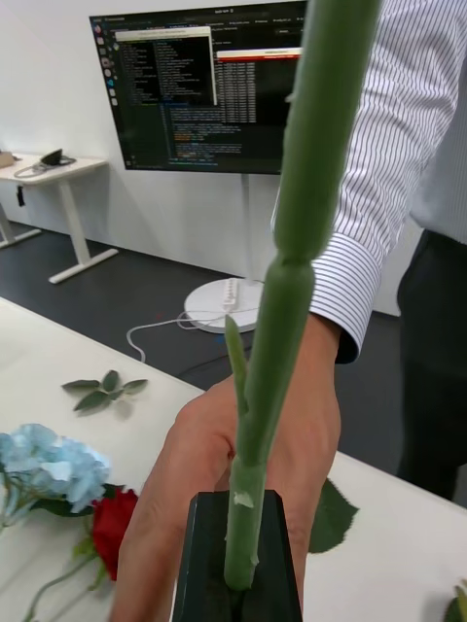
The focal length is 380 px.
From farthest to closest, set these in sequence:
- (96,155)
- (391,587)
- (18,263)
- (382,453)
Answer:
(18,263), (96,155), (382,453), (391,587)

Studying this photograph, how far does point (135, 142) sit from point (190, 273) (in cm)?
99.2

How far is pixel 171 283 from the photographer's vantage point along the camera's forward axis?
8.326 ft

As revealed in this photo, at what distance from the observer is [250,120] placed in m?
1.62

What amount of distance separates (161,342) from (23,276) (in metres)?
1.47

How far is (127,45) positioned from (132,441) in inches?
65.57

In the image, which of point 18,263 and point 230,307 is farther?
point 18,263

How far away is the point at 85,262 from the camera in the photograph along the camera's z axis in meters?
2.80

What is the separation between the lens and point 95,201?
112.54 inches

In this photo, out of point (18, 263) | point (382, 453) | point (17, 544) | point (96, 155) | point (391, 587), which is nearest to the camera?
point (391, 587)

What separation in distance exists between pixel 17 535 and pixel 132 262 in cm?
251.1

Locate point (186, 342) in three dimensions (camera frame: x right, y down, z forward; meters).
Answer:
(-0.220, 0.158, 2.002)

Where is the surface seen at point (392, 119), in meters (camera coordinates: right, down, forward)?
(0.129, -0.152, 0.298)

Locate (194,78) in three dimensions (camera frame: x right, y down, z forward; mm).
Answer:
(-143, -977, 1580)

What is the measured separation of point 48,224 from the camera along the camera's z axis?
137.01 inches

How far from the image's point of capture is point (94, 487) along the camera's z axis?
0.43 metres

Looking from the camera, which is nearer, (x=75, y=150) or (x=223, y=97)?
(x=223, y=97)

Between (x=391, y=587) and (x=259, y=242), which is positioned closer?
(x=391, y=587)

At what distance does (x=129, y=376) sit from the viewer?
0.69m

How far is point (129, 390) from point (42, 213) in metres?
3.32

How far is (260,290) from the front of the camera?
229.3 cm

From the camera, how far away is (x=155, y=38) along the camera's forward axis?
4.999 ft

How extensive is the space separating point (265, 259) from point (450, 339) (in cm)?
175.5
